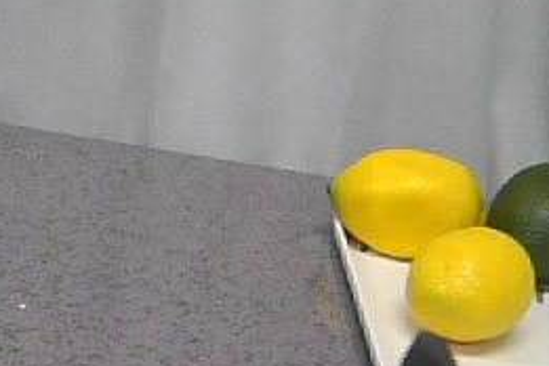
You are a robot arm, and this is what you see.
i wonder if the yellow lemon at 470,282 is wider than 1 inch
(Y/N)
Y
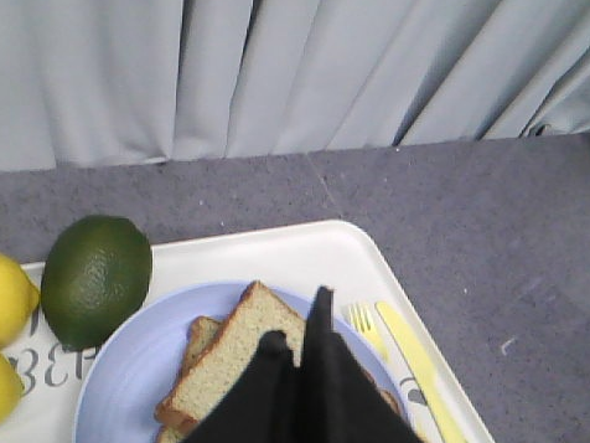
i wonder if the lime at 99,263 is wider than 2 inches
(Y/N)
Y
